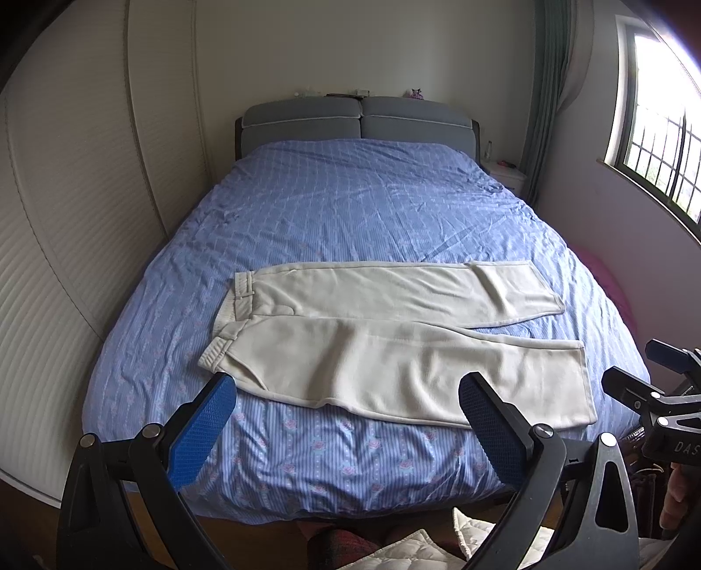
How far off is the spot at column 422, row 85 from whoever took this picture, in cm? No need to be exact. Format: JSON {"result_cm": 166}
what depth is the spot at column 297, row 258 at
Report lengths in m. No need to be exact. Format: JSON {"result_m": 0.77}
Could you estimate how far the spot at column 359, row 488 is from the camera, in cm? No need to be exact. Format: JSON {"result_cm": 39}
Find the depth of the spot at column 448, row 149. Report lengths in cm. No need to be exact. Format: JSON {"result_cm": 160}
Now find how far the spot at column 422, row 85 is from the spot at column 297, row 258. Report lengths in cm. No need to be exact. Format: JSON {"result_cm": 201}
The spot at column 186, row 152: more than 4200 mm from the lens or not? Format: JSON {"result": false}
